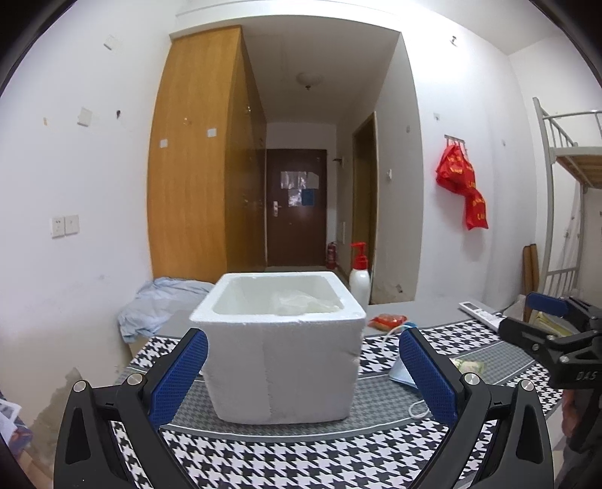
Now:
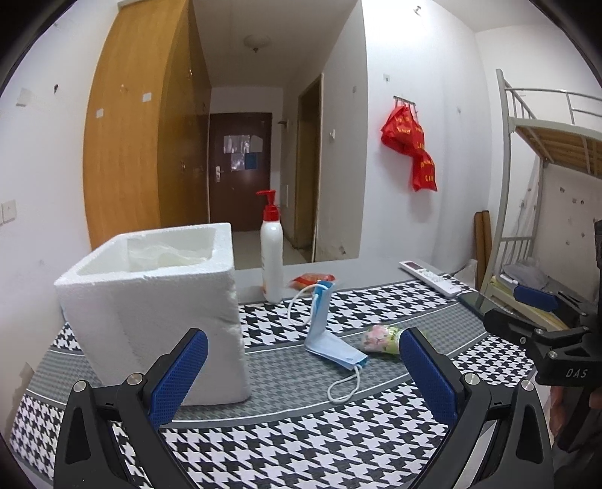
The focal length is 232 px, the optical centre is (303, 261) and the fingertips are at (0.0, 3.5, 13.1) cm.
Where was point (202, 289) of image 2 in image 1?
[343, 331]
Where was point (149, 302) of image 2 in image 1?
[297, 340]
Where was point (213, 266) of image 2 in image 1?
[352, 314]
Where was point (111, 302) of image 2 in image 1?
[260, 340]
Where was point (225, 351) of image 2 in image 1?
[344, 378]
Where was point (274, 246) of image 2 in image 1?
[364, 291]
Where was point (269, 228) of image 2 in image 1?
[358, 276]
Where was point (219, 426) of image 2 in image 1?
[323, 439]
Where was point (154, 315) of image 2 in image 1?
[298, 350]
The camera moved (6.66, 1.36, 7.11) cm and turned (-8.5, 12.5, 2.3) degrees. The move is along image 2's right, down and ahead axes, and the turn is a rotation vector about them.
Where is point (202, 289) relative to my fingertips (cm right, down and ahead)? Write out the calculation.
Same point in image 1: (343, 331)
Lens distortion: too large to triangulate
Depth by eye ≈ 15.8 cm
Right of the camera ≈ -7.4 cm
Down from the camera ≈ 2.0 cm
From the fingertips = (right, down, depth) - fingertips = (-7.4, 2.0, 15.8) - (0.0, 3.5, 13.1) = (-7.4, -1.5, 2.7) cm
Between the fingers? no
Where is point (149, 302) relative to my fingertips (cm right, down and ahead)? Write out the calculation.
Same point in image 1: (297, 340)
Lens distortion: too large to triangulate
Depth by eye ≈ 14.6 cm
Right of the camera ≈ -11.7 cm
Down from the camera ≈ 3.1 cm
From the fingertips = (right, down, depth) - fingertips = (-11.7, 3.1, 14.6) - (0.0, 3.5, 13.1) = (-11.7, -0.4, 1.5) cm
Between the fingers? no
